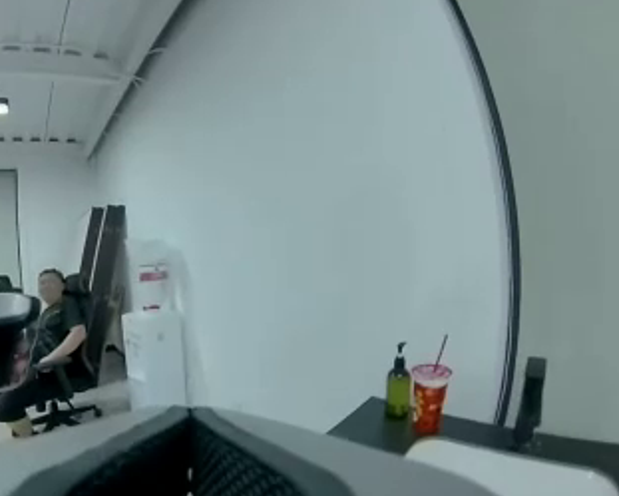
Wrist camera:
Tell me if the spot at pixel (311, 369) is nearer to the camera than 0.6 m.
Nope.

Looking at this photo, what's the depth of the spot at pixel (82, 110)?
2.32 m.

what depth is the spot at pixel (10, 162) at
2.31 m.

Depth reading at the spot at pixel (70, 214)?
2.88 m.

